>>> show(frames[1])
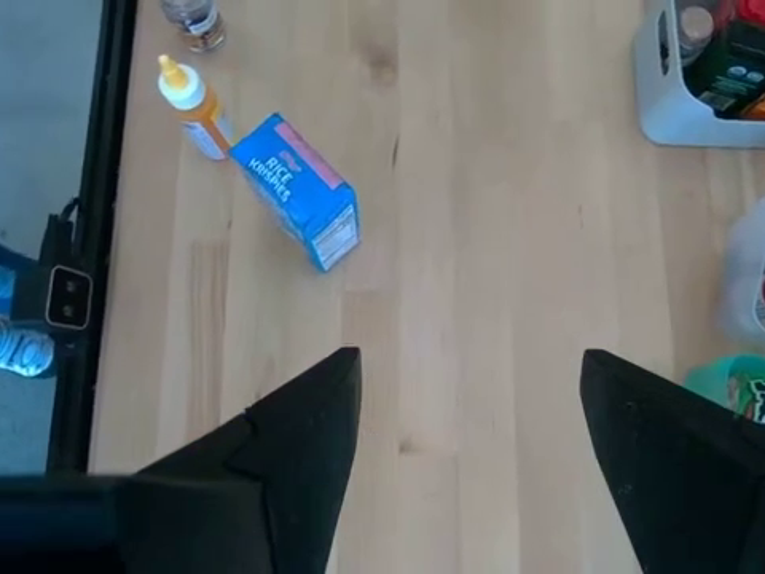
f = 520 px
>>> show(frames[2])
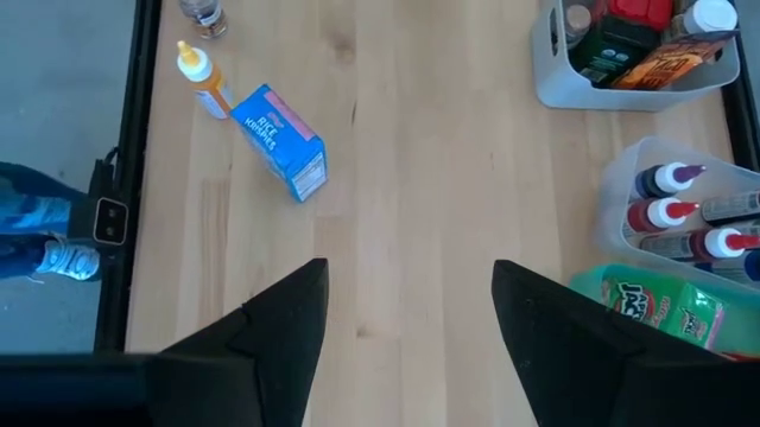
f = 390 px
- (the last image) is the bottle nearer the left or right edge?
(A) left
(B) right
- A
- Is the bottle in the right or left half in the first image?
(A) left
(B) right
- A
